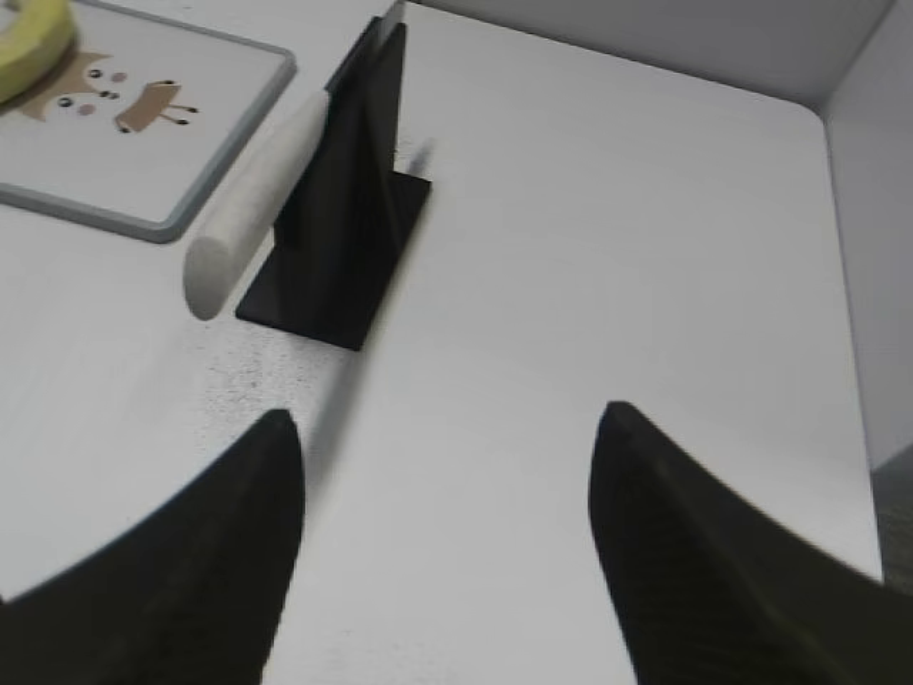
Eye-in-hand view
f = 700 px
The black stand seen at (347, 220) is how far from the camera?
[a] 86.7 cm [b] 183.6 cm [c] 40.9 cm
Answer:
[c] 40.9 cm
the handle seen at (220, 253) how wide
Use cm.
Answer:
2.2 cm
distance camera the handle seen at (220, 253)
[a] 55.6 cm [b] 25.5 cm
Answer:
[b] 25.5 cm
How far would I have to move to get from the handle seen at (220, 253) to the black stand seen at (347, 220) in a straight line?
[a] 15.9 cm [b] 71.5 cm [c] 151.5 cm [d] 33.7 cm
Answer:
[a] 15.9 cm
